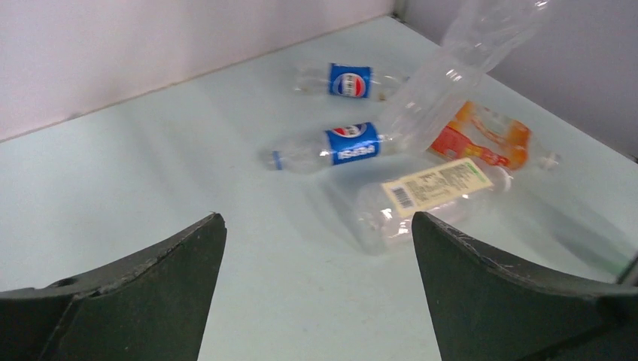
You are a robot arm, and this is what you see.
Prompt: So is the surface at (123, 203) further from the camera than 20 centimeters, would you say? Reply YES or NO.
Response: YES

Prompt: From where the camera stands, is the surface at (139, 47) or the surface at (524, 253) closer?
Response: The nearer one is the surface at (524, 253).

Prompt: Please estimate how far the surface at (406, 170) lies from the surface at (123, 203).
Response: That's roughly 42.4 centimeters.

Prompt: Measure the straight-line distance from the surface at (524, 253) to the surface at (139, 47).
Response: 69.5 centimeters or so.

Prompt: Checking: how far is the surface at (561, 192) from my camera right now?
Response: Its depth is about 51.0 centimeters.

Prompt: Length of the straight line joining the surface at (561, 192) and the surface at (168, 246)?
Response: Just about 59.5 centimeters.

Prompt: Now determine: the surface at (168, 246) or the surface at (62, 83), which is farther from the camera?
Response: I'd go with the surface at (62, 83).

